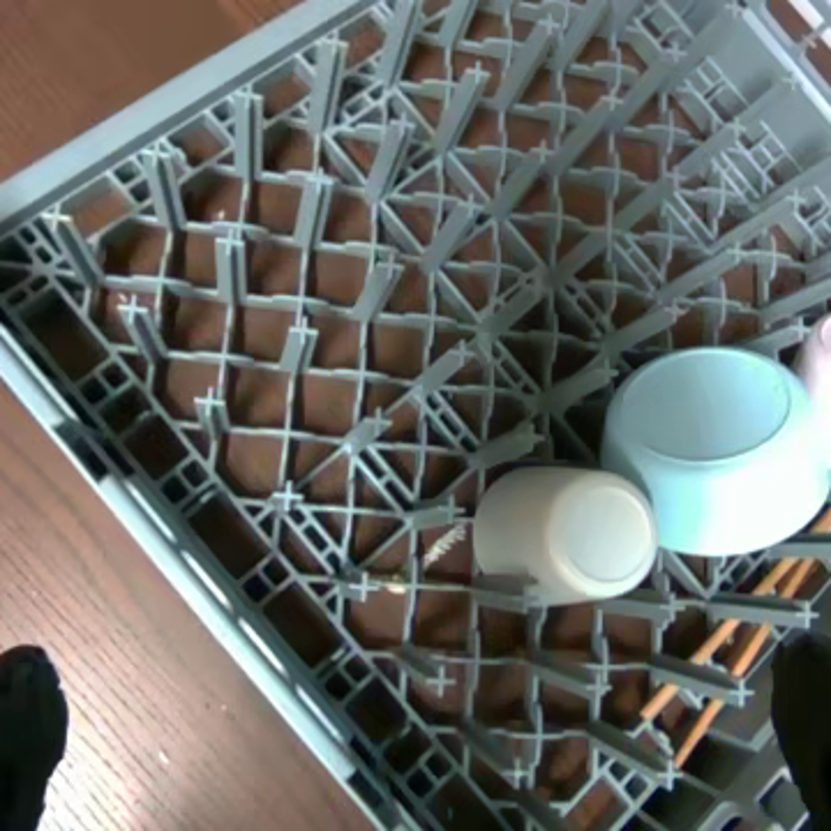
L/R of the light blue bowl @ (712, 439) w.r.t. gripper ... Right
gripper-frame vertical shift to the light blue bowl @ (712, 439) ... Down by 10.0 cm
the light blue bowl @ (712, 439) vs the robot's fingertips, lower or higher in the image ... Higher
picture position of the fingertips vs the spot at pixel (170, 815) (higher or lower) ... Higher
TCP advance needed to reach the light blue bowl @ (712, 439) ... 25.4 cm
